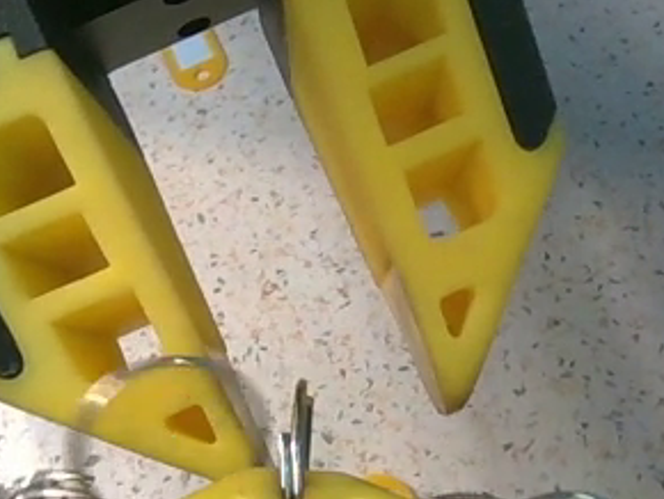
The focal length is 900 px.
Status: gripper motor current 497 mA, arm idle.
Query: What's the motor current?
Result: The gripper motor current is 497 mA.
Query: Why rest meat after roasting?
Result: Resting lets the juices settle, so less runs out when the meat is cut.
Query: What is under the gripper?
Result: A pale speckled surface is under the gripper, with some small items on it.
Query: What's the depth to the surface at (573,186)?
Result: About 30.6 centimetres.
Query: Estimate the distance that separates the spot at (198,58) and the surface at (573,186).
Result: About 15.1 centimetres.
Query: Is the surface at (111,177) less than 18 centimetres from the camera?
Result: Yep.
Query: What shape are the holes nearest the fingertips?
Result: Roughly triangular.
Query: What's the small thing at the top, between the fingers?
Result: A yellow key tag.
